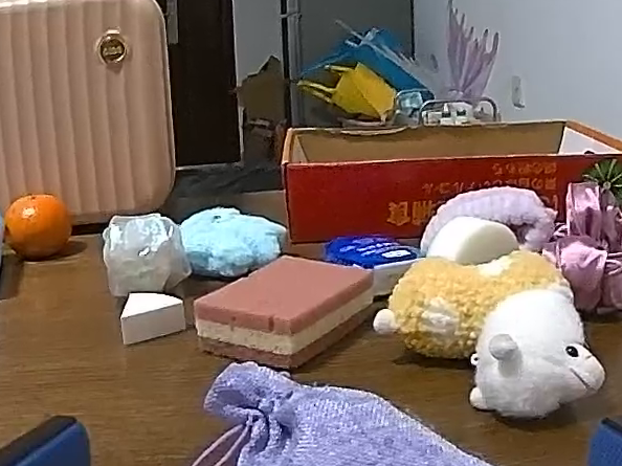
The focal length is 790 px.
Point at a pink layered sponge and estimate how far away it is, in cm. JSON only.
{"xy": [283, 307], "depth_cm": 44.8}
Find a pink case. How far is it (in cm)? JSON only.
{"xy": [22, 97], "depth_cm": 69.4}
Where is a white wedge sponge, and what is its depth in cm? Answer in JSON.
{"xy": [150, 315], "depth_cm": 48.3}
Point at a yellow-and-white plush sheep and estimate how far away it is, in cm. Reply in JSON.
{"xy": [504, 322], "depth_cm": 38.1}
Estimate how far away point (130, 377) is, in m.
0.43
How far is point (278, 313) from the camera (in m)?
0.44
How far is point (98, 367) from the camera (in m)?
0.45
